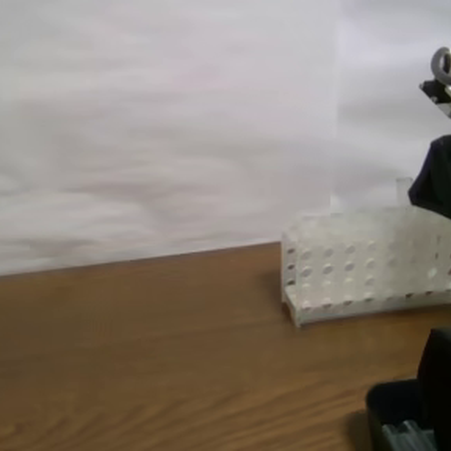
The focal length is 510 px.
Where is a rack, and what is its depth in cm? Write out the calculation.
Position in the image: (373, 263)
Edge pixels: (368, 207), (382, 311)
Size in pixels = sqrt((382 - 368)**2 + (311 - 207)**2) = 105 px
Physical size ~ 10.8 cm
Depth = focal length * physical size / size in pixels = 510 * 10.8 / 105 = 52.5 cm
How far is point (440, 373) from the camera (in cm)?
8.6
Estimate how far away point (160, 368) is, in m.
0.474
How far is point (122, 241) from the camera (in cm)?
66.1
